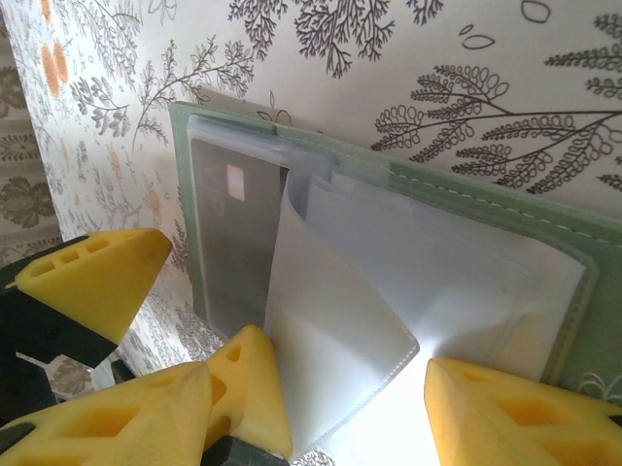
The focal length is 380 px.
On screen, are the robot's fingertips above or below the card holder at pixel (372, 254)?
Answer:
Below.
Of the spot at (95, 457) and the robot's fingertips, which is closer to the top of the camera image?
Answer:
The robot's fingertips.
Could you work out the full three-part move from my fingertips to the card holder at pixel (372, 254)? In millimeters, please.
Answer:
14mm right, then 25mm up, then 16mm forward.
